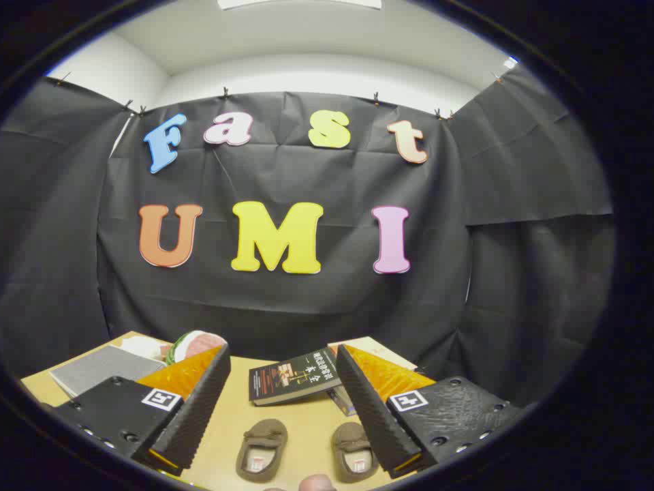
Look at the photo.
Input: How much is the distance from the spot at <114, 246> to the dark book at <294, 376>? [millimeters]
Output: 1038 mm.
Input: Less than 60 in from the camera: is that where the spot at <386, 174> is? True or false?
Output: True.
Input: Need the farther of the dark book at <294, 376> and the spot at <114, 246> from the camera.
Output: The spot at <114, 246>.
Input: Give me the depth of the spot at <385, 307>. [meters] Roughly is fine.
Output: 0.88 m.
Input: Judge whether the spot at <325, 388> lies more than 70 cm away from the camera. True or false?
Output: False.
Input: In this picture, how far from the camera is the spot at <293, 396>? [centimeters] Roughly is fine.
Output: 41 cm.
